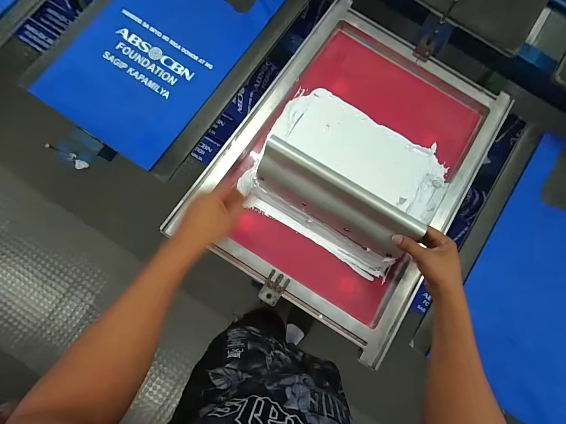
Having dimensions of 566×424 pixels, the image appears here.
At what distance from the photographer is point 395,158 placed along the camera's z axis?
594 mm

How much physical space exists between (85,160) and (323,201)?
20.88 inches

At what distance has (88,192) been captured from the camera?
4.785 ft

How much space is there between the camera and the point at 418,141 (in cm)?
60.6

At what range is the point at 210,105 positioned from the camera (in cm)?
62.8

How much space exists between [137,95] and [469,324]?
77.7cm

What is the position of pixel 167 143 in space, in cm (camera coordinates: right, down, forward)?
(-25.0, -14.8, 61.2)

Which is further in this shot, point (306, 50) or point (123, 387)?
point (306, 50)

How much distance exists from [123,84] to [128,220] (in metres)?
1.081

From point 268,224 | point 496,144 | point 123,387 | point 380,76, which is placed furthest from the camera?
point 496,144

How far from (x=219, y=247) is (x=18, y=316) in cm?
149.5

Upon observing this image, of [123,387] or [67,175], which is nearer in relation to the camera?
[123,387]

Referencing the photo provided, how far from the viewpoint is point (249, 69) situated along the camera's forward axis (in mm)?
646

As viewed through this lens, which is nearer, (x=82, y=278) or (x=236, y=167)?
(x=236, y=167)

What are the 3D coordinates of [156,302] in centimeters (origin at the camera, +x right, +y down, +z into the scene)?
(-15.9, 11.6, 35.3)

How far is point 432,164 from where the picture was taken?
58.5cm

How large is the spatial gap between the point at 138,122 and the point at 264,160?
333 mm

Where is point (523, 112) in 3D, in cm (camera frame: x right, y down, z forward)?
(85.1, -35.3, 92.7)

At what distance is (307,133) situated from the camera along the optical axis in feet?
1.976

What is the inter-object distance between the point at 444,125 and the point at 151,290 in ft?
2.156

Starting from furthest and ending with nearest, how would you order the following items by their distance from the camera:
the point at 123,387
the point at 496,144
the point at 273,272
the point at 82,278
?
the point at 82,278 → the point at 496,144 → the point at 273,272 → the point at 123,387

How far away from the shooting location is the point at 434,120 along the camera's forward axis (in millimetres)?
609

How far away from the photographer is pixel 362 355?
1.609 ft
